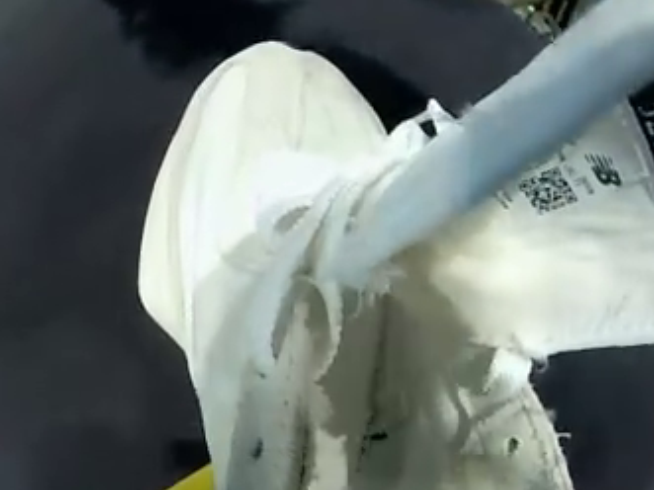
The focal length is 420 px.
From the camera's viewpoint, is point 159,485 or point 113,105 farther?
point 113,105

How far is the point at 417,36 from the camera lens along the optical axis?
0.293m

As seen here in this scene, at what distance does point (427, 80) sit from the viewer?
276 mm

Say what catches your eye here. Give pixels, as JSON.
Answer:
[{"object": "tongue", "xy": [554, 99]}]

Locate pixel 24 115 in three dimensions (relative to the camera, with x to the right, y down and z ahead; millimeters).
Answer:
(-248, -124, 278)

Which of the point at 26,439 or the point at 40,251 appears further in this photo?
the point at 40,251

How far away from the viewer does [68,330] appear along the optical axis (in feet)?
0.696

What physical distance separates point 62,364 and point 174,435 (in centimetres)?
8.5

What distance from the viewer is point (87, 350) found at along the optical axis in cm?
20.8

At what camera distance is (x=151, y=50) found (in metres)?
0.294

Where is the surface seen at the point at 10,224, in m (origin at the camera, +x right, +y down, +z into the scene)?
(-0.225, -0.023, 0.240)

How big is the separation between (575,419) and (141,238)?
280 mm

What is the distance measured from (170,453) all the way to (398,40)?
0.317 metres

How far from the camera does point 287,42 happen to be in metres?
0.290

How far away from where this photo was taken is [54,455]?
0.603 feet

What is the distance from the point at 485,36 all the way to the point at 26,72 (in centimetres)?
40.7

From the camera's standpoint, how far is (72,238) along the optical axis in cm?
23.4
